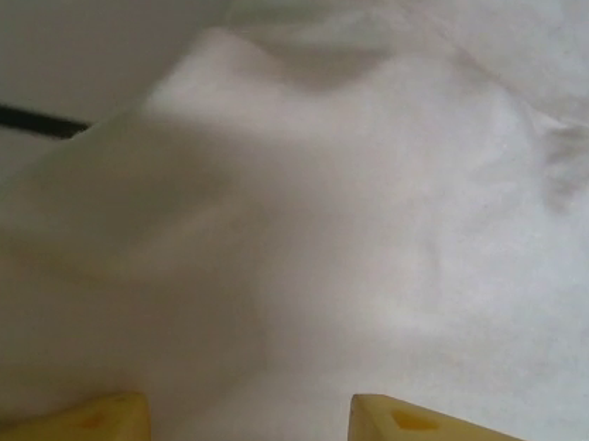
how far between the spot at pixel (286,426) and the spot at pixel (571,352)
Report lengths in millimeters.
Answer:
94 millimetres
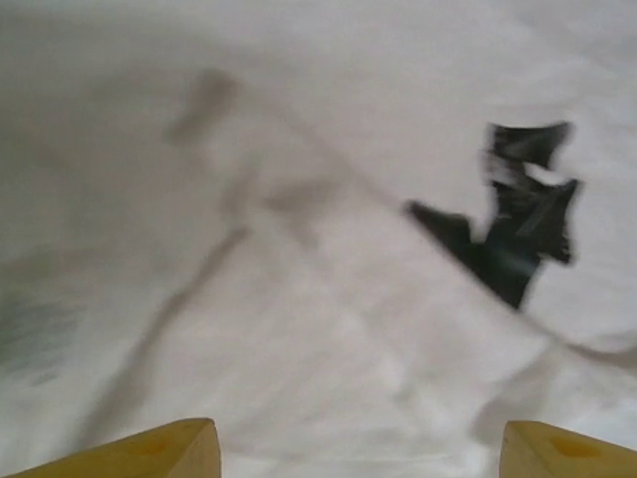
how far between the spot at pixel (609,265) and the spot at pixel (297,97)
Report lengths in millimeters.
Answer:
188 millimetres
